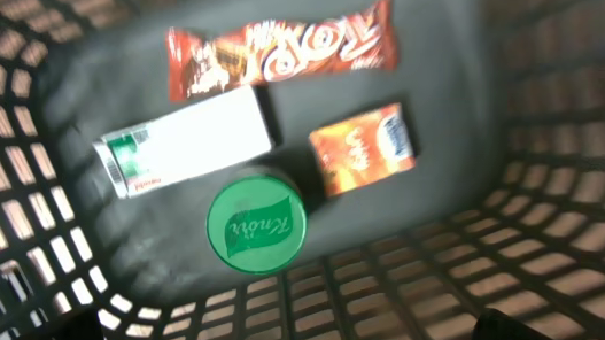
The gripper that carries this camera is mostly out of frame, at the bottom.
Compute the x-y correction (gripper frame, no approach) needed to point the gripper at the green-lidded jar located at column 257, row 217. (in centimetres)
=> Left: 2.0 centimetres and down: 4.4 centimetres
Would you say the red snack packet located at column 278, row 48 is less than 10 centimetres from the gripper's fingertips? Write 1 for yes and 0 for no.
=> 0
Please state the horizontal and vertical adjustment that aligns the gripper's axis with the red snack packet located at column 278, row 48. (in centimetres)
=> Left: 0.8 centimetres and up: 4.9 centimetres
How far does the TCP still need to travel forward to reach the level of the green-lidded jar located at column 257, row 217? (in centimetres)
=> 13.6 centimetres
